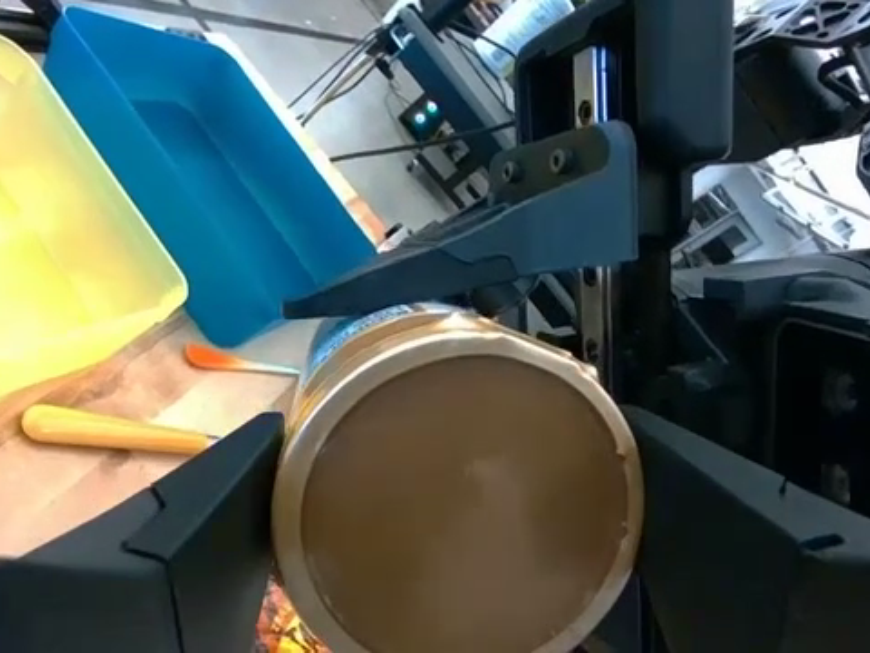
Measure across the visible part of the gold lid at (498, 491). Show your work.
Real span ≈ 5.5 cm
Opposite edges: (276, 491), (642, 491)
Span in the image = 642 − 276 = 366 px
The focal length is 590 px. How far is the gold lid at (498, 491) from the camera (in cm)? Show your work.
Depth = focal length × real span / span in the image = 590 × 5.5 / 366 = 8.9 cm
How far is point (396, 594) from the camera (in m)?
0.088
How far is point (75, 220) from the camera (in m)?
0.339
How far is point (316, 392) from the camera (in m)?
0.091
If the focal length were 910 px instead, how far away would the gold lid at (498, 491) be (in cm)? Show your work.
Depth = focal length × real span / span in the image = 910 × 5.5 / 366 = 13.7 cm
